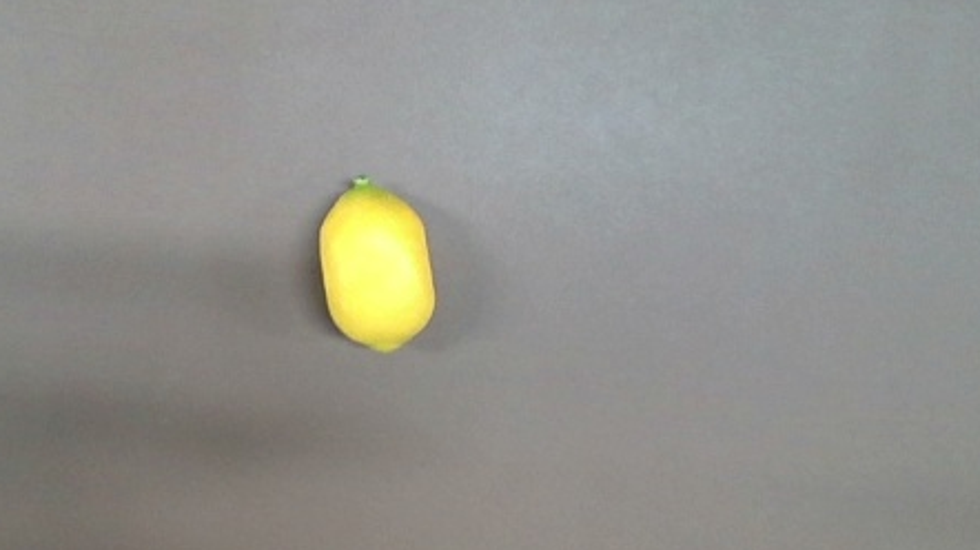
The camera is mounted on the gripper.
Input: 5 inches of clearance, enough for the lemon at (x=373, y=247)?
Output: yes
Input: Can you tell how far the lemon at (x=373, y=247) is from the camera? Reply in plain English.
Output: It's roughly 17.0 inches from the lens.
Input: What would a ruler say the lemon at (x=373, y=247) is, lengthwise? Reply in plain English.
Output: That's around 3.7 inches.
